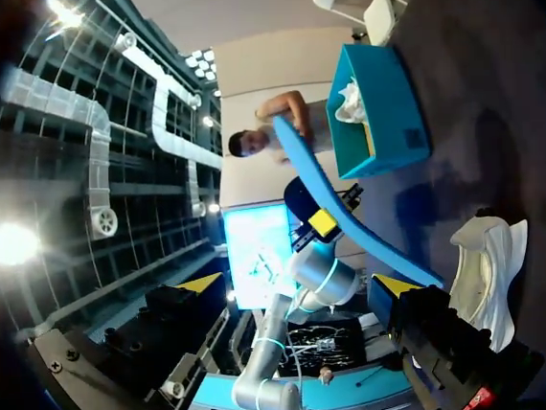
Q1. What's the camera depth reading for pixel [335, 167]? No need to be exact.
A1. 2.0 m

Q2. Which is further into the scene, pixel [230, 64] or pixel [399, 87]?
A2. pixel [230, 64]

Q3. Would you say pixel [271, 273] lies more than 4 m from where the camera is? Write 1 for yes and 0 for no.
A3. 0

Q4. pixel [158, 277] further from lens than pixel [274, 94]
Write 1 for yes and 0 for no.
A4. 1

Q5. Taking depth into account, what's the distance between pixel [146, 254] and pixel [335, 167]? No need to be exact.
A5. 4.4 m

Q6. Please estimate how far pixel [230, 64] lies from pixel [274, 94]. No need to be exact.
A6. 0.7 m

